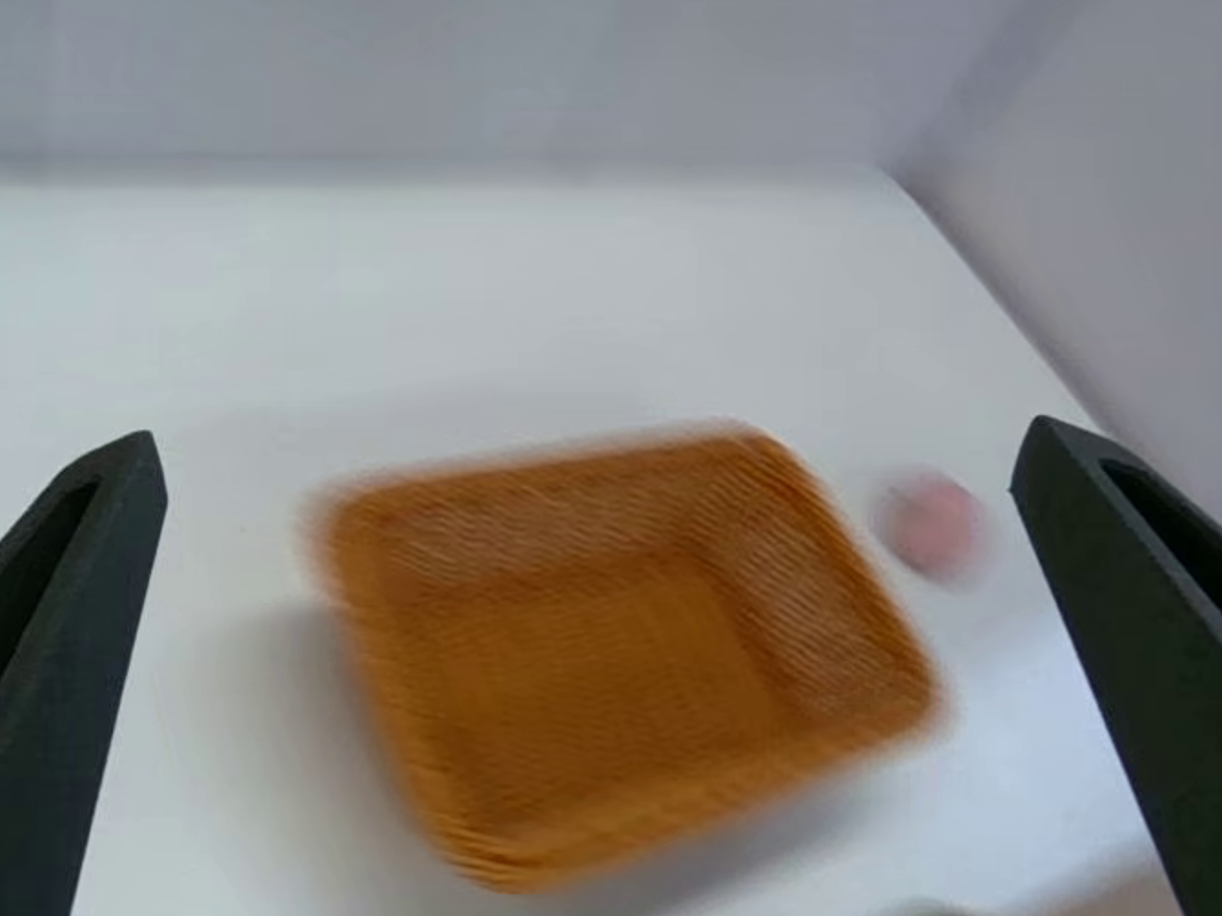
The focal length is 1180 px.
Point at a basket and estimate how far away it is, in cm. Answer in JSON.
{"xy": [636, 649], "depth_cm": 61.4}
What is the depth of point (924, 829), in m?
0.640
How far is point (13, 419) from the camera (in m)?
0.573
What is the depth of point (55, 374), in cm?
59.8
